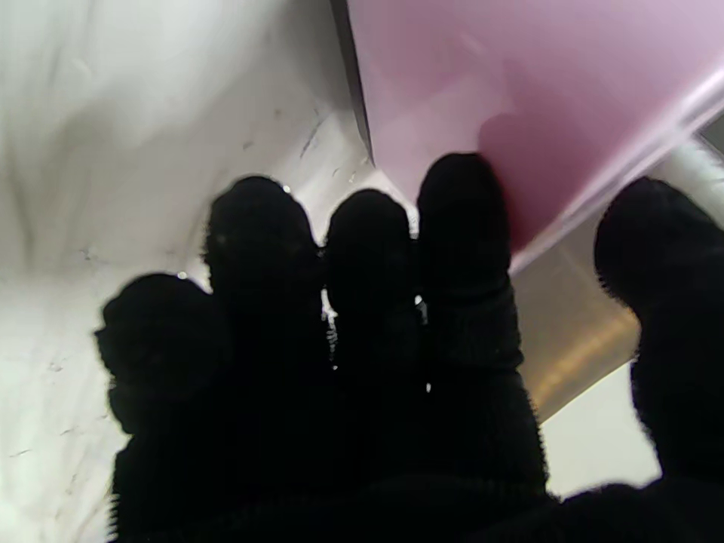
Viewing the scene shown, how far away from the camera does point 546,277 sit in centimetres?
46.2

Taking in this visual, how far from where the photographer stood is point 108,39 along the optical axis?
91mm

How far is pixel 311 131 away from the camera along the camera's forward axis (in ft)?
0.49

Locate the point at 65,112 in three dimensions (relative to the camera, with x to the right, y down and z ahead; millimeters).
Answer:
(-69, -37, 98)

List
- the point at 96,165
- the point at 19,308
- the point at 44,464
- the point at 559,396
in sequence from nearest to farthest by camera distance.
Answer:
the point at 96,165 → the point at 19,308 → the point at 44,464 → the point at 559,396

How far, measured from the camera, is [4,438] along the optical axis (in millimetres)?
190

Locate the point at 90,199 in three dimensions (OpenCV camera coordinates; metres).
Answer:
(-0.077, -0.020, 0.119)

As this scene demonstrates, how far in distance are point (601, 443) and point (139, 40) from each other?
0.50 meters

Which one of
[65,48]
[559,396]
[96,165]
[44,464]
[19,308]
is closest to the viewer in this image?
[65,48]

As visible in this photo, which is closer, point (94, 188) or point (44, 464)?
point (94, 188)

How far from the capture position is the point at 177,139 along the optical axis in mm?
121

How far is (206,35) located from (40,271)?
88mm

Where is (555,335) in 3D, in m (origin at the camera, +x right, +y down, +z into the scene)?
(0.215, 0.072, 0.447)

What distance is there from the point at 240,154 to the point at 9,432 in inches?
6.68

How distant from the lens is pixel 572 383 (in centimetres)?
43.4

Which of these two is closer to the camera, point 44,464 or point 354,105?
point 354,105

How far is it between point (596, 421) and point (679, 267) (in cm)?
43.8

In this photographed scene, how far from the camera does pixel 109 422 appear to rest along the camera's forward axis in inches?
9.64

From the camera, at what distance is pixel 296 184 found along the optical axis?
0.555 feet

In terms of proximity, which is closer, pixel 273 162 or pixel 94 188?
pixel 94 188

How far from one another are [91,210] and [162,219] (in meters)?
0.02

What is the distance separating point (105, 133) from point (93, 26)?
27 millimetres

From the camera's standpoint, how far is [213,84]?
114 millimetres
